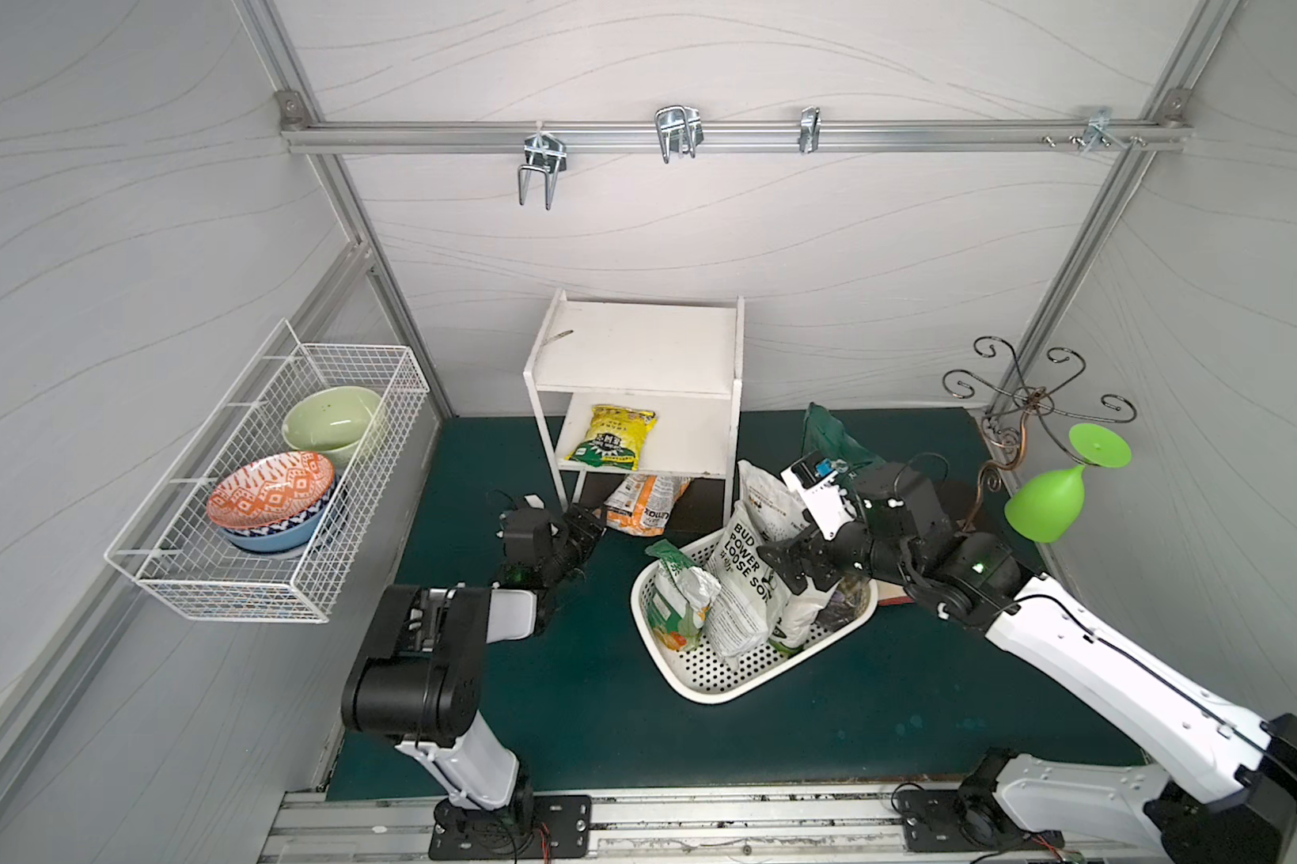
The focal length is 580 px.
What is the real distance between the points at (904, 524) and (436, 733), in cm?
43.9
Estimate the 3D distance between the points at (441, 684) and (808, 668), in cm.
52.9
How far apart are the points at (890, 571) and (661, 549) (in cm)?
35.0
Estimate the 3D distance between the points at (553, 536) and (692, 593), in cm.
20.6
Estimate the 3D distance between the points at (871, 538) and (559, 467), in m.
0.534
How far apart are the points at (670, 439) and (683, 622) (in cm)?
29.5
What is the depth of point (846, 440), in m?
0.762
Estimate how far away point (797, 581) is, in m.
0.645
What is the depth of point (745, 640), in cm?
83.8
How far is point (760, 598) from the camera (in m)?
0.826
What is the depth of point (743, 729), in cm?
81.8
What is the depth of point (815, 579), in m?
0.641
